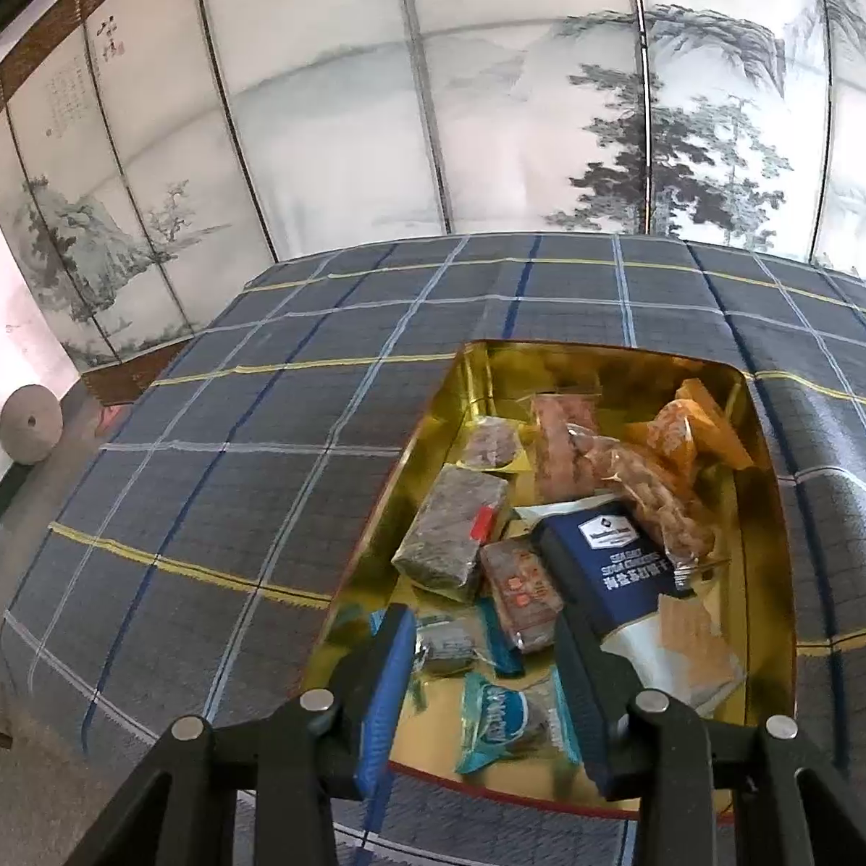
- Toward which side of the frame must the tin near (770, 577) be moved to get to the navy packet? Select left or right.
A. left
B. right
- A. left
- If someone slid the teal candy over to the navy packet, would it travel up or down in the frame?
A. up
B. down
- A. up
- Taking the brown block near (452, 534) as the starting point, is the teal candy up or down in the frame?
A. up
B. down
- B. down
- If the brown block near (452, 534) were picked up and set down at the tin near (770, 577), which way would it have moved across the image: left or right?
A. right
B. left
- A. right
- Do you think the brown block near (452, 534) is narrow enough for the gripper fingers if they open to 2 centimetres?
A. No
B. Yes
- A. No
